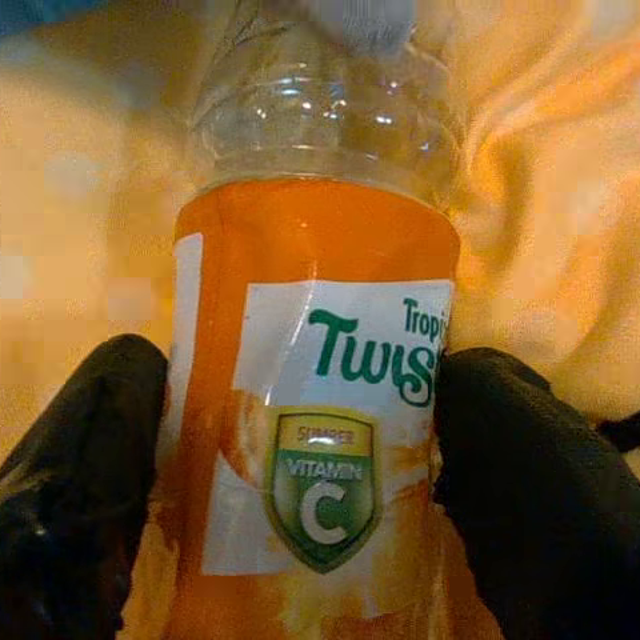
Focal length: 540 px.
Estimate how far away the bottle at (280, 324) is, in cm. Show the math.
Physical size: about 4.3 cm
Edge pixels: (175, 317), (444, 336)
Size in pixels = sqrt((444 - 175)^2 + (336 - 317)^2) = 270 px
Distance = focal length * physical size / size in pixels = 540 * 4.3 / 270 = 8.6 cm
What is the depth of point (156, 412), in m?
0.09
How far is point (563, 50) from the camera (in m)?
0.11
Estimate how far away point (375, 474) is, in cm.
7.7
